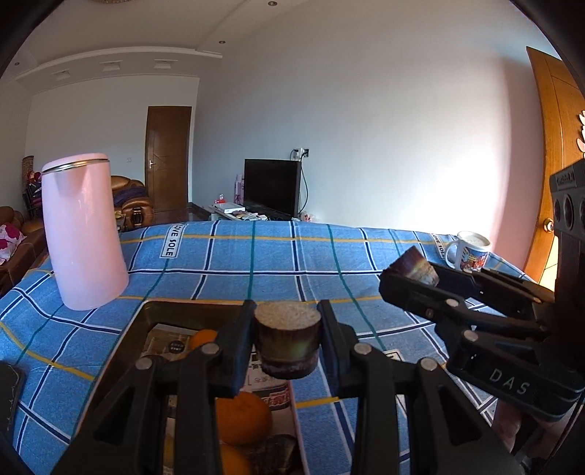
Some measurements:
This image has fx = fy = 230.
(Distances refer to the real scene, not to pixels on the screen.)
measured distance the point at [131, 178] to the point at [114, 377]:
423.2 cm.
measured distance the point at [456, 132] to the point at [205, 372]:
137.5 cm.
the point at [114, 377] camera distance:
11.7 cm.
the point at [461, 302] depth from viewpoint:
8.5 cm.
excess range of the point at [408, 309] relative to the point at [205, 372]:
4.4 cm.
